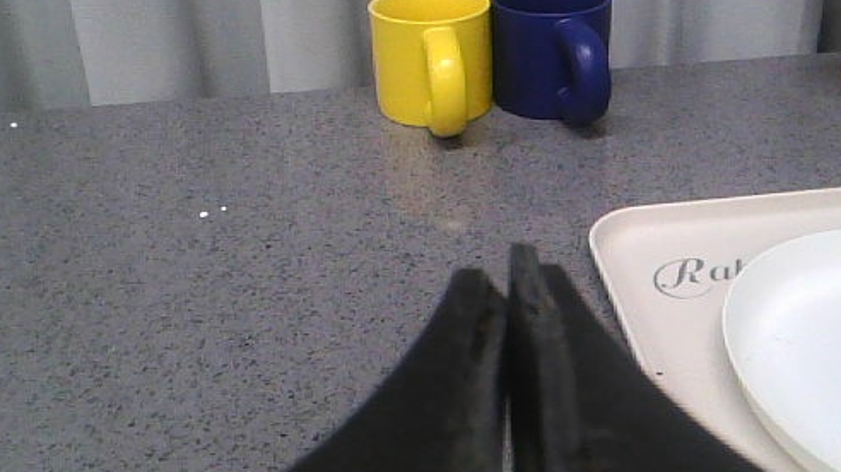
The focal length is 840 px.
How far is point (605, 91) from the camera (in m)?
0.557
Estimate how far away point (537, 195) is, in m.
0.513
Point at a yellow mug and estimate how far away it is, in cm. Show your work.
Position in the image: (431, 31)
Edge pixels: (373, 63), (491, 59)
Apparent size = √((491 - 373)² + (63 - 59)²) = 118 px
Real size ≈ 8.6 cm
Distance = focal length · real size / apparent size = 840 · 8.6 / 118 = 61.2 cm
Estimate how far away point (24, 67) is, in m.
0.686
